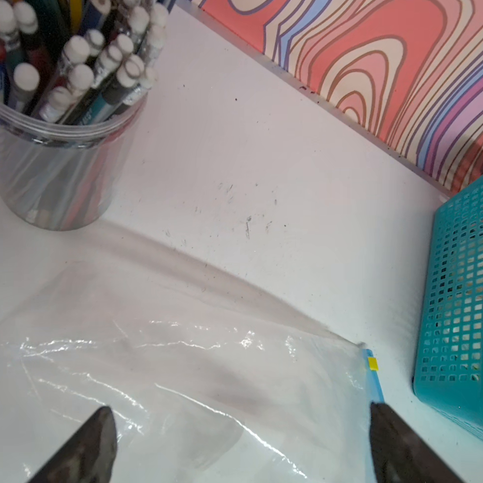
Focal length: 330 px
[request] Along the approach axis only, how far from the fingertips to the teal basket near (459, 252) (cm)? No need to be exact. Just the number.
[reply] 32
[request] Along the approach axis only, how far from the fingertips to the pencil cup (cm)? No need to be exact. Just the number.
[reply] 11
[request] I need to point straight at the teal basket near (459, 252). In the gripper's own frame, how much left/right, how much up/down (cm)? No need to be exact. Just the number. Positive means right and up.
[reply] (28, -12)
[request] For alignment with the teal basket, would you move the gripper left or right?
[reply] right
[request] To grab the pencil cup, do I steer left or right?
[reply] left
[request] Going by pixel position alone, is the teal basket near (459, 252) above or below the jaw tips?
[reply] above
